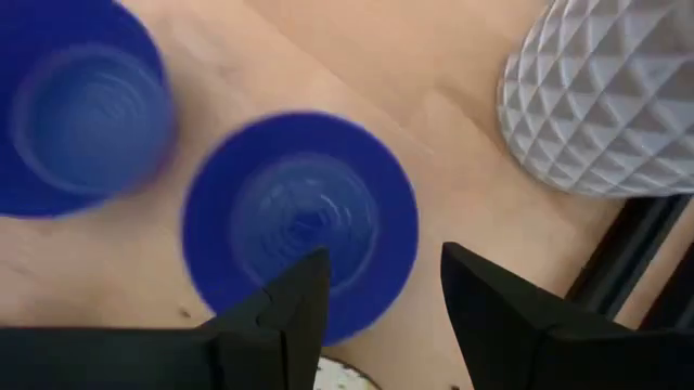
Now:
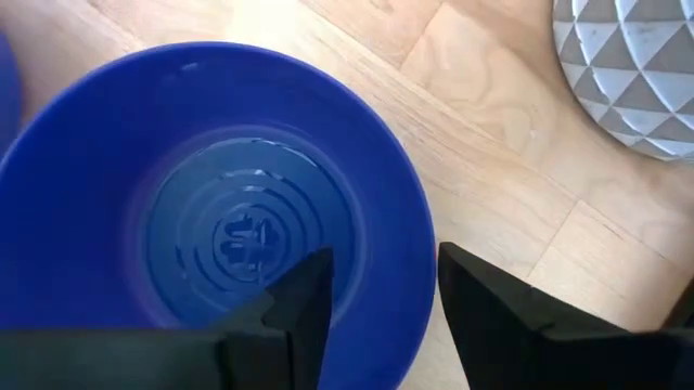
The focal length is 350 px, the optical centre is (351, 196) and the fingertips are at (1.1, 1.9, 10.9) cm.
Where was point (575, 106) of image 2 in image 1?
[510, 156]
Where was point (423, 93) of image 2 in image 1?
[417, 142]
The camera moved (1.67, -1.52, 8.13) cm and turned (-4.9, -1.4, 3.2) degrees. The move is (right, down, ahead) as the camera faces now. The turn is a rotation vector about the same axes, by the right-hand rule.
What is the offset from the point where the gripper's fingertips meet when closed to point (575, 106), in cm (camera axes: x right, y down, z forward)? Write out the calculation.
Match in image 1: (510, 156)
Lens distortion: small
With the camera's turn undone = (510, 156) rotated by (4.9, 1.4, -3.2) degrees = (519, 115)
Parallax in x = 519 - 575 = -56 px
Pixels from centre = 519 - 351 = 168 px
Depth = (focal length * move right - pixels from centre * move ahead) / parallax = (350 * 1.67 - 168 * 8.13) / (-56) = (584.5 - 1365.84) / (-56) = -781.34 / (-56) = 14.0 cm
Right of the camera: about 9.1 cm
Down from the camera: about -3.7 cm
Offset = (right, down, depth) - fingertips = (9.1, -3.7, 14.0) - (1.1, 1.9, 10.9) = (8.0, -5.6, 3.1) cm
Between the fingers? no
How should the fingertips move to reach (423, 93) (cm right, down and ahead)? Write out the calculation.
Match in image 1: (417, 142)
Lens distortion: small
With the camera's turn undone = (417, 142) rotated by (4.9, 1.4, -3.2) degrees = (423, 107)
Parallax in y = 107 - 93 = 14 px
Pixels from centre = 107 - 196 = -89 px
Depth = (focal length * move down - pixels from centre * move ahead) / parallax = (350 * (-1.52) - (-89) * 8.13) / 14 = (-532 - (-723.57)) / 14 = 191.57 / 14 = 13.7 cm
Right of the camera = (x - centre x) * depth / focal length = (423 - 351) * 13.7 / 350 = 2.8 cm
Down from the camera = (y - centre y) * depth / focal length = (93 - 196) * 13.7 / 350 = -4.0 cm
Offset = (right, down, depth) - fingertips = (2.8, -4.0, 13.7) - (1.1, 1.9, 10.9) = (1.7, -5.9, 2.8) cm
Between the fingers? no
